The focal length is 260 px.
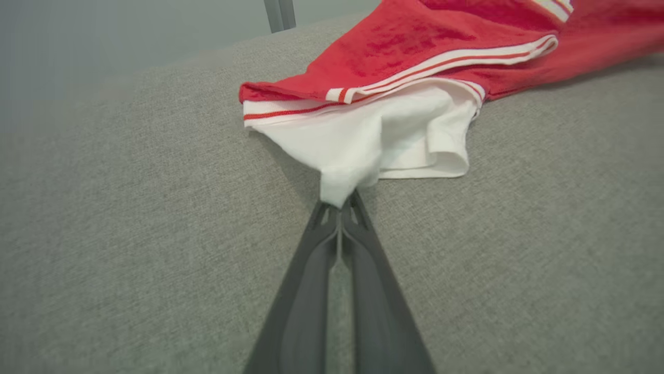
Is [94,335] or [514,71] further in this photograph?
[514,71]

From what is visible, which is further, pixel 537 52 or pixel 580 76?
pixel 580 76

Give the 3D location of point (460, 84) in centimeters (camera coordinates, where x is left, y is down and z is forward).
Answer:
(-8.1, -5.8, 15.7)

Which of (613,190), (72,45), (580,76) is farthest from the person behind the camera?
(72,45)

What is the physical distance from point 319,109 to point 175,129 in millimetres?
105

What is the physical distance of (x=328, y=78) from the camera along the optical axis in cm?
16.8

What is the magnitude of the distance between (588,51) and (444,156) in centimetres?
16.8

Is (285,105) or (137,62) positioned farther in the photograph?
(137,62)

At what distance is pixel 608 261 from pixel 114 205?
0.846 feet

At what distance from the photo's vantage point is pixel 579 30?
20.0 cm

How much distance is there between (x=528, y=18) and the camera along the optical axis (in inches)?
7.77

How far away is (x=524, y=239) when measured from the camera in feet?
0.393

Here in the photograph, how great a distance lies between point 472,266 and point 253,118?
0.479 feet

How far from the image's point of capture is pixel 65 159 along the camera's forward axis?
167mm

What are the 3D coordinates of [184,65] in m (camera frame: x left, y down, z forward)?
(0.149, -0.114, 0.252)

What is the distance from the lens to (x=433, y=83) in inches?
6.29

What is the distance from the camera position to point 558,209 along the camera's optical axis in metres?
0.128

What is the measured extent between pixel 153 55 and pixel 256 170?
53.5 cm

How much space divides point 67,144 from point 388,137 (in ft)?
0.755

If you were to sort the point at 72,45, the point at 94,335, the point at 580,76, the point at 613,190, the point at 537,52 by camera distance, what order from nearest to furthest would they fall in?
1. the point at 94,335
2. the point at 613,190
3. the point at 537,52
4. the point at 580,76
5. the point at 72,45

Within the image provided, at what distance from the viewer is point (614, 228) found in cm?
12.3

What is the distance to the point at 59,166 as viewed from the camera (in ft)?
0.538

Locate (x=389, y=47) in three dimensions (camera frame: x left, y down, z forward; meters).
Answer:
(-0.041, -0.093, 0.179)
